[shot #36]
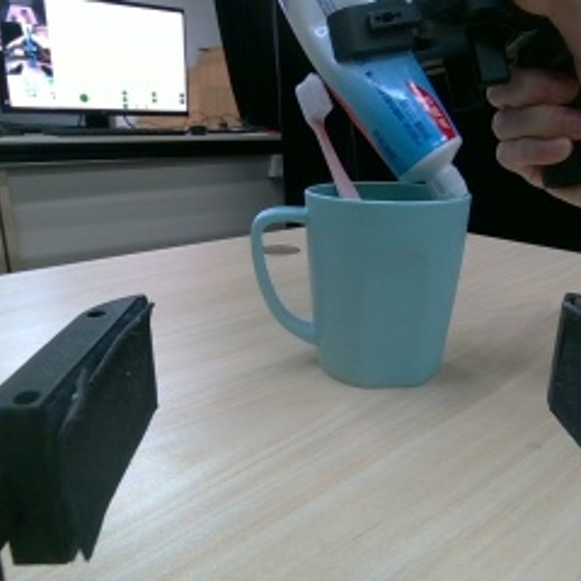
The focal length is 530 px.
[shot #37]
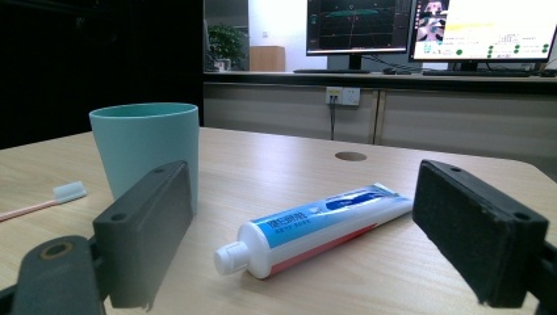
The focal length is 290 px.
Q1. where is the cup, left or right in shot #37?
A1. Left.

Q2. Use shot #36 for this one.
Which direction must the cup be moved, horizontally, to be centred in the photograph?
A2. Left.

